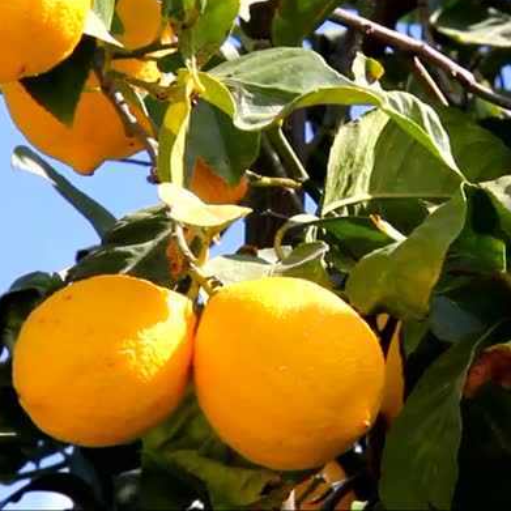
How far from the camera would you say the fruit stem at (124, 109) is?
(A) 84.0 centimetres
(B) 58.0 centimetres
(A) 84.0 centimetres
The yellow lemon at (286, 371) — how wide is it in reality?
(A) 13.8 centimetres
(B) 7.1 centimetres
(B) 7.1 centimetres
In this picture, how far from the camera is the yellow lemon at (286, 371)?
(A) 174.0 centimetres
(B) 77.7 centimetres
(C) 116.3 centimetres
(B) 77.7 centimetres
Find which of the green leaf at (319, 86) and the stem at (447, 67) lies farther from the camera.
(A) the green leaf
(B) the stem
(B) the stem
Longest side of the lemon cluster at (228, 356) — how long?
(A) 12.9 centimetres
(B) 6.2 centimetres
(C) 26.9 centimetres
(A) 12.9 centimetres
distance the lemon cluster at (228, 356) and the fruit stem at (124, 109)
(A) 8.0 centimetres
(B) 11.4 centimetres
(B) 11.4 centimetres
